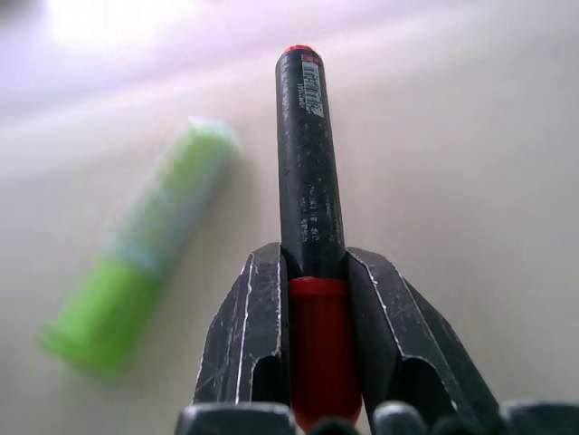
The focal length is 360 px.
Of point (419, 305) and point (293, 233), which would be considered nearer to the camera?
point (419, 305)

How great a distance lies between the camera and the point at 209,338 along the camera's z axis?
64 mm

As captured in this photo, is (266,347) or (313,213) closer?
(266,347)

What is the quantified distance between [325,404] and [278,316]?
0.077 feet

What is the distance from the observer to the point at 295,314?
0.262ft

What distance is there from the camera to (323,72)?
12.6cm

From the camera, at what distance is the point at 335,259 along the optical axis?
8.7cm

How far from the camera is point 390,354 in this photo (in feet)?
0.202

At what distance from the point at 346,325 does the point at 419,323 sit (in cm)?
1.9

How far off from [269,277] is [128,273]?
7.5 cm

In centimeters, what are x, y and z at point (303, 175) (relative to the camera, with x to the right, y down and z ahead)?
(0.5, -1.2, 10.0)

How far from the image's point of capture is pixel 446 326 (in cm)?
6.5

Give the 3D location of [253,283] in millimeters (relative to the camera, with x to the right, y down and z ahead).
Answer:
(-6, 14, 73)

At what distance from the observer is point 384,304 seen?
0.221 ft

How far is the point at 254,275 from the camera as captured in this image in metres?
0.076

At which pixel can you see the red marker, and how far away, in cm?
[311,180], 9.9 cm

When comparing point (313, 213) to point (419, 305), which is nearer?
point (419, 305)

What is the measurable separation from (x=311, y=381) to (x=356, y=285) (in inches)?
0.89
